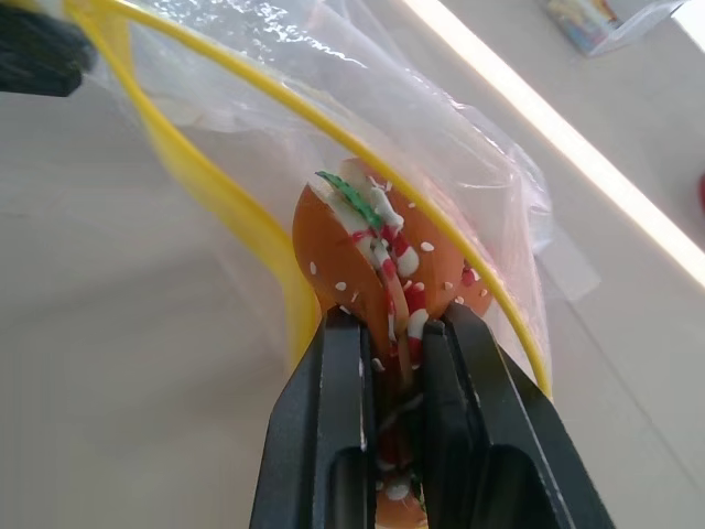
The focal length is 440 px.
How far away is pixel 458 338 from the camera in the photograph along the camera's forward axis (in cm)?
7.1

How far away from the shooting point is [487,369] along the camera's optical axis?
0.066m

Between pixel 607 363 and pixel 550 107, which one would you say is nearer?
pixel 607 363

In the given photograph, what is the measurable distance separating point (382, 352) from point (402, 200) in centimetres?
2.7

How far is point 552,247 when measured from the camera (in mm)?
216

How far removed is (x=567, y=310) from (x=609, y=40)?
244 millimetres

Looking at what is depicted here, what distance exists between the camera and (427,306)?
7.6 cm

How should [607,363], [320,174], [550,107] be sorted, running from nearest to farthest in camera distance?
1. [320,174]
2. [607,363]
3. [550,107]

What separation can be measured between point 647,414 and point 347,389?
196 millimetres

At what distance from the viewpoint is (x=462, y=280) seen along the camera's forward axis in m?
0.082

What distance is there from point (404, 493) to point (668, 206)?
11.56 inches

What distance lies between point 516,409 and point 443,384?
0.035 feet

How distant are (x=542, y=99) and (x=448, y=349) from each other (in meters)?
0.263

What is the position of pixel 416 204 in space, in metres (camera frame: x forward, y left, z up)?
(0.077, -0.013, 0.010)

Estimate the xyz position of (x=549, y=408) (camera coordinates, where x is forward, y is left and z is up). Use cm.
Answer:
(6.4, -3.0, -2.2)

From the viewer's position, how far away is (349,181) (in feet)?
0.264

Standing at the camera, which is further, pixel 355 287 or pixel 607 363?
pixel 607 363

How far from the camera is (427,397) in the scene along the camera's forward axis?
66 mm

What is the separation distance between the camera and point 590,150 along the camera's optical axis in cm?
27.3

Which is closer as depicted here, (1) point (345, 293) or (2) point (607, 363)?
(1) point (345, 293)

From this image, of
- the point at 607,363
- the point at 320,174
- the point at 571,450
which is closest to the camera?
the point at 571,450

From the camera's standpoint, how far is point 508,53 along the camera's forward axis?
0.939ft

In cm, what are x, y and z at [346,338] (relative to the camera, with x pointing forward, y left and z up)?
(7.1, 0.0, -1.2)
